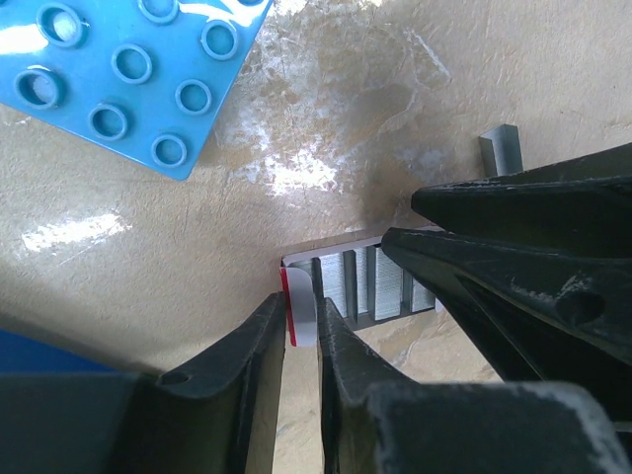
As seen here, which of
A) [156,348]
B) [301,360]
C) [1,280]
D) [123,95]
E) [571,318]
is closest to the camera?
[571,318]

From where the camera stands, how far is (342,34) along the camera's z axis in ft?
0.414

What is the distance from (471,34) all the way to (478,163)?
0.163ft

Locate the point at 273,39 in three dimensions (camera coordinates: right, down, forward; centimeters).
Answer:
(-1.6, -6.3, 12.1)

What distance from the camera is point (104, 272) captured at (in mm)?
135

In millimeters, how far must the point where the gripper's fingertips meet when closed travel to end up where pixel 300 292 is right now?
4

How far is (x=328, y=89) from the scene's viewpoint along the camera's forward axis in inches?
5.20

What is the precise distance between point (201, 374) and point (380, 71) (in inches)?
4.46

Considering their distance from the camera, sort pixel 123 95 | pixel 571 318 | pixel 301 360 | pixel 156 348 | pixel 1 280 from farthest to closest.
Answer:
pixel 301 360 > pixel 156 348 > pixel 1 280 > pixel 123 95 > pixel 571 318

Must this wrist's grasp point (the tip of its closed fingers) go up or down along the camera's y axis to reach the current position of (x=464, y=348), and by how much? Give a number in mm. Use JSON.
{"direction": "down", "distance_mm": 33}

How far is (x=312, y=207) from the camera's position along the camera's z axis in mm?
148

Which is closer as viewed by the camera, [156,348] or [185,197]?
[185,197]

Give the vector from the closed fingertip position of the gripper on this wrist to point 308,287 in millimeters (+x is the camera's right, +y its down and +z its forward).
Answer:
(3, -6, 2)

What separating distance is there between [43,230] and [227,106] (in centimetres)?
7.2

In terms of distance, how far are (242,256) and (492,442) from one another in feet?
0.412

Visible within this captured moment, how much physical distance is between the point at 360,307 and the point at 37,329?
0.123 m

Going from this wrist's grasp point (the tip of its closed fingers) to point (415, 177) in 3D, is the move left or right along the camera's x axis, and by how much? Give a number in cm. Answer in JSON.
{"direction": "right", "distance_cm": 4.6}

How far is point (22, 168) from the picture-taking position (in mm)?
115

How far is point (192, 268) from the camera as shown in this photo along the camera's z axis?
144 millimetres

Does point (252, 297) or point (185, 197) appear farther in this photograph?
point (252, 297)

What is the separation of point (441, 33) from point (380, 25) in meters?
0.024

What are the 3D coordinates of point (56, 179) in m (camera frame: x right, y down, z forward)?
(-0.083, -0.019, 0.119)

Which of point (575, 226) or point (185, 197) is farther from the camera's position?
point (185, 197)

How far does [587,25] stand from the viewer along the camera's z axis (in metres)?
0.150

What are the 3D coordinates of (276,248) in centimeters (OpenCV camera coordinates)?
(-1.8, 0.3, 15.0)

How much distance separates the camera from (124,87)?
98mm

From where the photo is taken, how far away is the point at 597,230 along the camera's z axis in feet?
0.336
